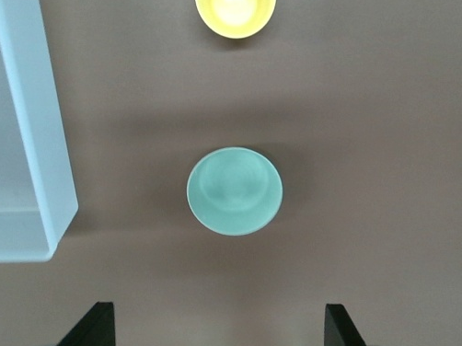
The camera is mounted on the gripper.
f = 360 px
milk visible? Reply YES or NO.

NO

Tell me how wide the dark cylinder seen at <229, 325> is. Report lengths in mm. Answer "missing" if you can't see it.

missing

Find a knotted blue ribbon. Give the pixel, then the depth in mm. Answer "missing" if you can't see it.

missing

